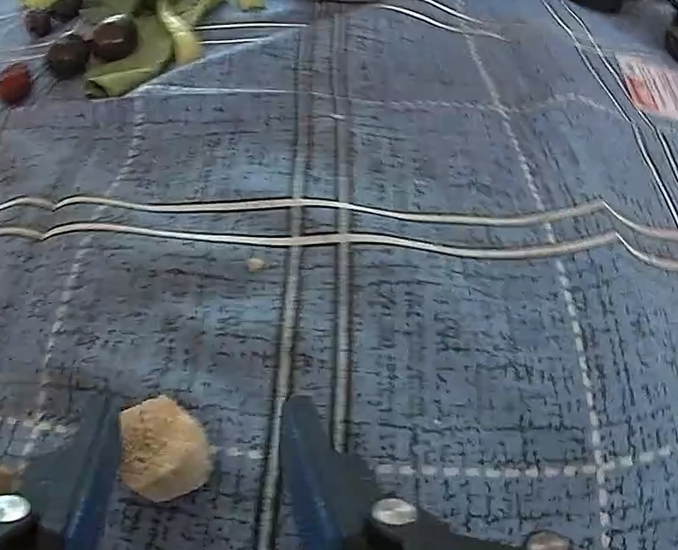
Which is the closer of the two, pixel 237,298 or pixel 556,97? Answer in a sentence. That would be pixel 237,298.
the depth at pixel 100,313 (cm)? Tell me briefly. Depth: 14.7 centimeters.
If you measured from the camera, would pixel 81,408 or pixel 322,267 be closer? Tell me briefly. Pixel 81,408.
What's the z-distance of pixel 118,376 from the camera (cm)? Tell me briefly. Roughly 13.5 centimeters.
